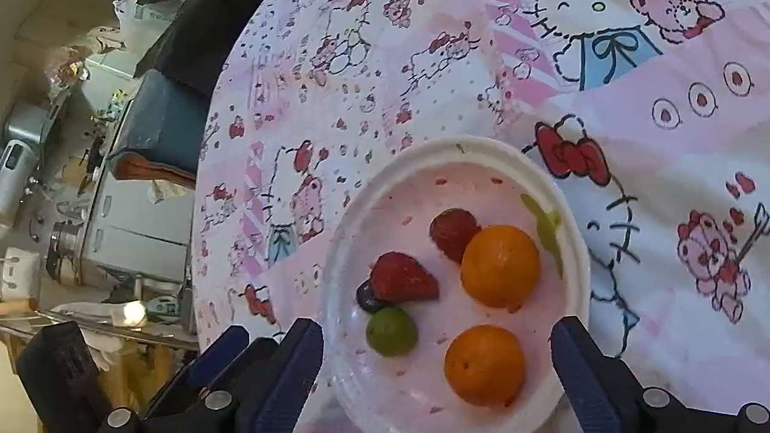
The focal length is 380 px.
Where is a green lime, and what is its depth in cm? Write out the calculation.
Position in the image: (391, 330)
Endpoints: (373, 314), (410, 351)
Size in pixels = sqrt((410 - 373)**2 + (351 - 314)**2) = 52 px
Physical size ~ 3.4 cm
Depth = focal length * physical size / size in pixels = 380 * 3.4 / 52 = 24.8 cm
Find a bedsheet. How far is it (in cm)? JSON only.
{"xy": [700, 16], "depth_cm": 14.3}
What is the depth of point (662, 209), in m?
0.155
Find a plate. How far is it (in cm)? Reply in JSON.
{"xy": [402, 402], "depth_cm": 23.2}
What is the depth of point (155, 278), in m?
1.963
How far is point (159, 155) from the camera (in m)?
0.455
